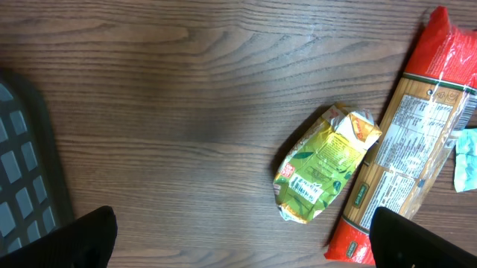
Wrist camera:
**Question:** Could you tell me the width of the green packet at pixel (323,158), in cm? Round it.
**Answer:** 6 cm

**Question:** How long is the green packet at pixel (323,158) physically, in cm? Round it.
**Answer:** 14 cm

